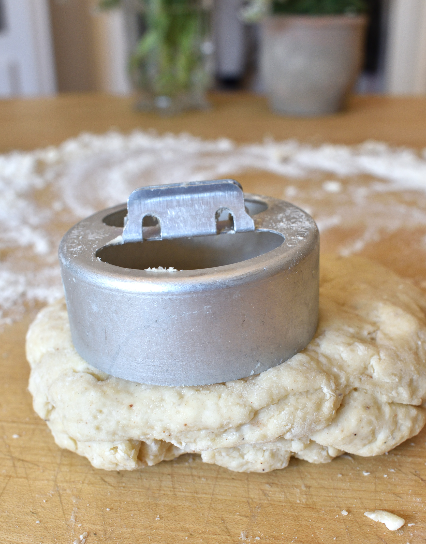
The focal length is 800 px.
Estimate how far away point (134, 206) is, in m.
0.217
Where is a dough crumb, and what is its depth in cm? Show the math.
Location: (386, 519)
Edges: (364, 512), (403, 524)
Size in pixels = sqrt((403 - 364)^2 + (524 - 512)^2) = 41 px
Actual size ≈ 1.1 cm
Distance = focal length * actual size / size in pixels = 800 * 1.1 / 41 = 21.5 cm
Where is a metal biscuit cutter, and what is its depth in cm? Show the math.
Location: (192, 284)
Edges: (66, 295), (318, 273)
Size in pixels = sqrt((318 - 66)^2 + (295 - 273)^2) = 253 px
Actual size ≈ 6.8 cm
Distance = focal length * actual size / size in pixels = 800 * 6.8 / 253 = 21.5 cm
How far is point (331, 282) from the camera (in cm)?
26.4
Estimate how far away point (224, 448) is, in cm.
21.9
